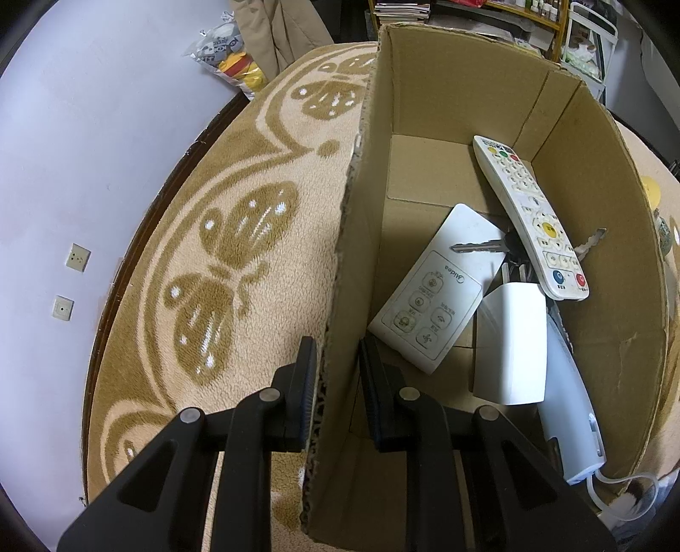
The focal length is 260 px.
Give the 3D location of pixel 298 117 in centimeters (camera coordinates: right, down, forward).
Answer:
(-4.5, -18.8, 26.5)

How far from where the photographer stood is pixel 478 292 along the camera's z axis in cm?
14.6

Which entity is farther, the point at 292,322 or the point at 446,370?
the point at 292,322

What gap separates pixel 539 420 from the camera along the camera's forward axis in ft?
0.38

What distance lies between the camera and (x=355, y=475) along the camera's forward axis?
0.425 feet

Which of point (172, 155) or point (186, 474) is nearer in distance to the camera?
point (186, 474)

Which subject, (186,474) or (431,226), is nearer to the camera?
(186,474)

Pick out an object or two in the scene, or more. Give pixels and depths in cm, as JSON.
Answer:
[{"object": "box", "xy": [425, 85], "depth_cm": 14.1}, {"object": "key", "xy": [476, 247], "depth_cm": 15.1}, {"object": "white block", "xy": [510, 344], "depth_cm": 10.3}, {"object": "flat white remote", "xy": [438, 289], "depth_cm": 15.1}, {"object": "long button remote", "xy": [531, 217], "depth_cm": 11.8}]

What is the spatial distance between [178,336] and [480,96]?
32.3cm

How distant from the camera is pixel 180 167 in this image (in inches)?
34.18

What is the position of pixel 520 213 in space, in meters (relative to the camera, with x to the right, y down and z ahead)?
(0.105, -0.037, 0.119)

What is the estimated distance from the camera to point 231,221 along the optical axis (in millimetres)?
235

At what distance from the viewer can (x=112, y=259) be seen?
743 millimetres

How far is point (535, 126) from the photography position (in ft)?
0.44

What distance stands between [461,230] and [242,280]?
17.2cm

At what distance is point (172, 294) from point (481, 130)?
0.32 meters

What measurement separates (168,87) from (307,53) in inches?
27.91

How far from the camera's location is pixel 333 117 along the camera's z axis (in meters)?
0.25
